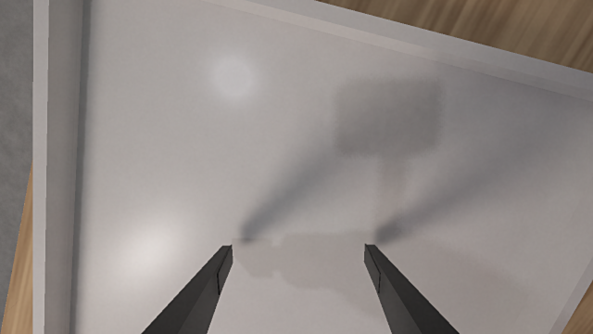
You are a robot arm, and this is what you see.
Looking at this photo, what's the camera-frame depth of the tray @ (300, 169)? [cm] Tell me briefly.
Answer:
Approximately 15.7 cm.
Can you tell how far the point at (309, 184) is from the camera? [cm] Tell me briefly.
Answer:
Close to 15.9 cm.
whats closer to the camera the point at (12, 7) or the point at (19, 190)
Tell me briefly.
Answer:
The point at (12, 7).
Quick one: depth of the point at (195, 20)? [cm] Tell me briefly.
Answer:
Depth: 13.9 cm.
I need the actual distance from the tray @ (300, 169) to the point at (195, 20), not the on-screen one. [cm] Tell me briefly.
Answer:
About 9.5 cm apart.
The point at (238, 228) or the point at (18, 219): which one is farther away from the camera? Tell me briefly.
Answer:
Looks like the point at (18, 219).
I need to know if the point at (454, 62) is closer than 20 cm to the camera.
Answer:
Yes
